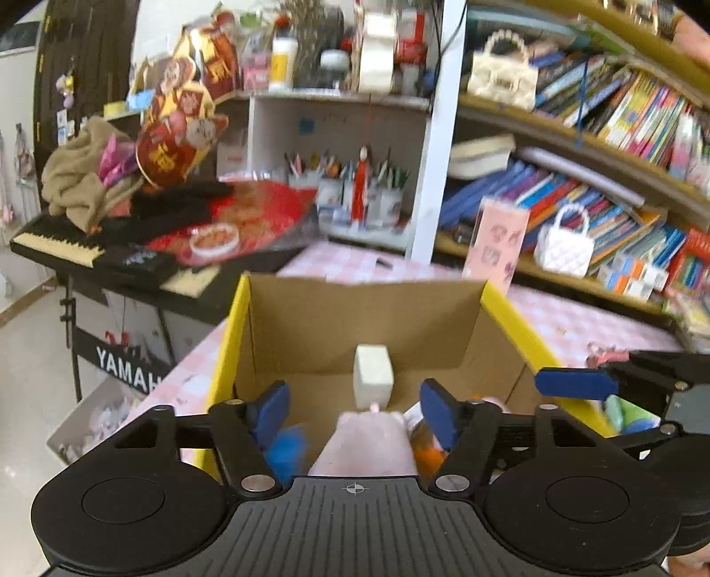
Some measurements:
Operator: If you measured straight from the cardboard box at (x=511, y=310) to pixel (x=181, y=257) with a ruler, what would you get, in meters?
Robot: 0.470 m or so.
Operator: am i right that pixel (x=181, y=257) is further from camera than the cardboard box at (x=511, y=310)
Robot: yes
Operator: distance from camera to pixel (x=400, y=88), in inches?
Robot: Maybe 22.0 in.
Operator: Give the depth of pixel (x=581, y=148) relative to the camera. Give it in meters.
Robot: Its depth is about 0.498 m.
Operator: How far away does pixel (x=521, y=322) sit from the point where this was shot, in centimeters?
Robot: Estimated at 25.6 cm.
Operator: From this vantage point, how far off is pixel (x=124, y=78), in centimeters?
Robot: I'd estimate 83.4 cm.
